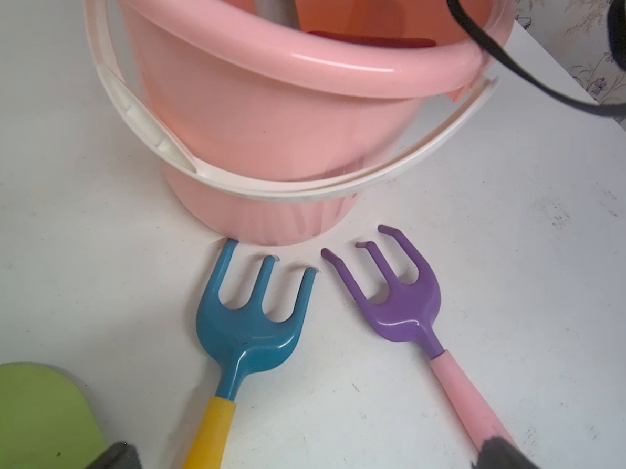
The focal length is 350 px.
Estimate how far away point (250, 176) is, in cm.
18.8
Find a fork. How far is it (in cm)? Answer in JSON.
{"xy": [403, 318], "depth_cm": 27.1}
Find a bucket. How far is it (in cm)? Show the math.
Location: (277, 112)
Endpoints: (108, 95), (487, 95)
Size in pixels = 487 - 108 = 379 px
True size ≈ 17.7 cm
Depth = focal length * true size / size in pixels = 350 * 17.7 / 379 = 16.3 cm
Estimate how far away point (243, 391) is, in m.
0.24
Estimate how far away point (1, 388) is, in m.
0.20
